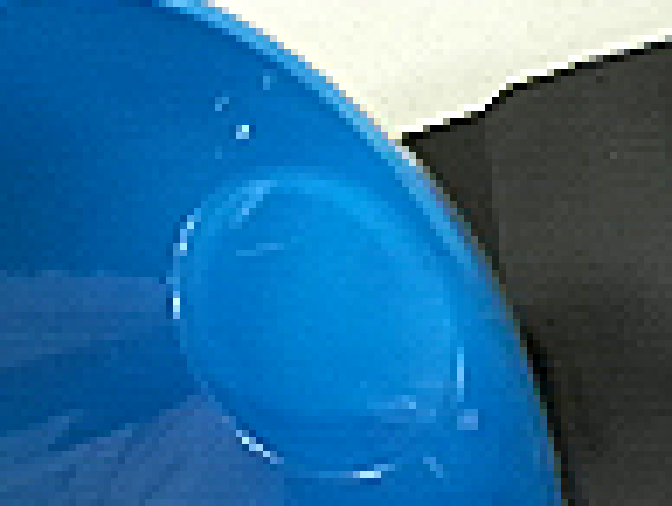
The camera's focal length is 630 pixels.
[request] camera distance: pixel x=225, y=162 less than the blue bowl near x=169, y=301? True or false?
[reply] true
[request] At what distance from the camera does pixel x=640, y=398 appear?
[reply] 375 millimetres
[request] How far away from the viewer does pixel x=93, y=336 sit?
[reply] 198 millimetres
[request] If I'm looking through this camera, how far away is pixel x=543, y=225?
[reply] 434 millimetres
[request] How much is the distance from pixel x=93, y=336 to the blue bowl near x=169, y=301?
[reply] 24 millimetres
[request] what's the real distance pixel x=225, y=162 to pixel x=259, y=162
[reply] 11 millimetres
